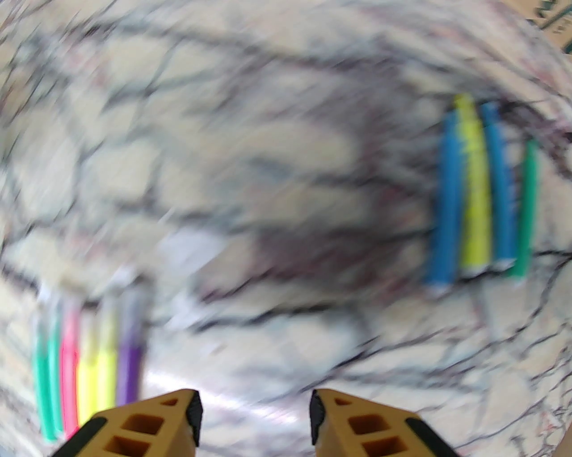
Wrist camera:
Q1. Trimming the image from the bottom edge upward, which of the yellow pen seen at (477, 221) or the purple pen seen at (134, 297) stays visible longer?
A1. the yellow pen

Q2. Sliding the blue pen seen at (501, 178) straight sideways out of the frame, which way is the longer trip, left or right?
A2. left

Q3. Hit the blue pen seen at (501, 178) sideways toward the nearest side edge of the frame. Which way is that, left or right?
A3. right

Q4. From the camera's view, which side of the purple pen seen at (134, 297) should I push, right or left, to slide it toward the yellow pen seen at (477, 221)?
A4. left

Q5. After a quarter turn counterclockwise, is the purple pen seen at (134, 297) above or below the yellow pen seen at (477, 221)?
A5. below

